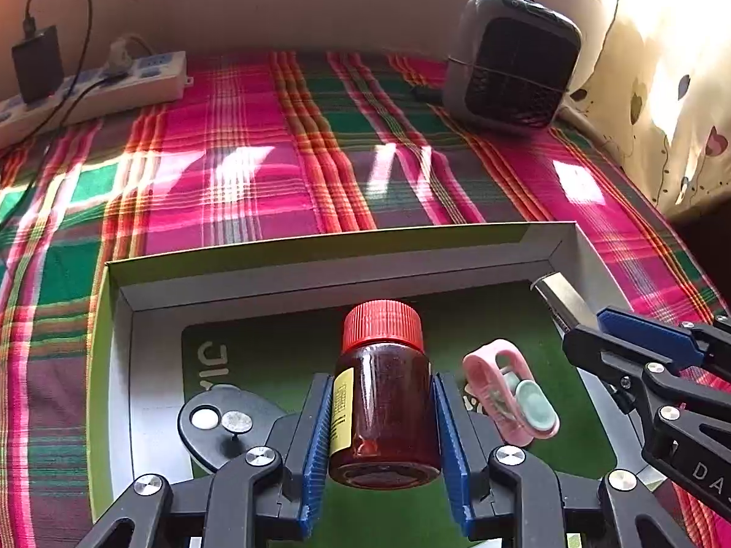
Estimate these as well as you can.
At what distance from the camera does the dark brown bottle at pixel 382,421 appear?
Around 0.094 m
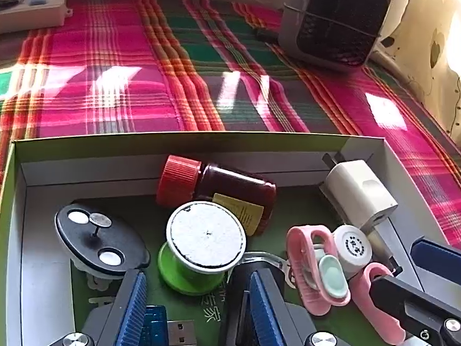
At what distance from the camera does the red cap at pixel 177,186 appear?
Around 0.158 m
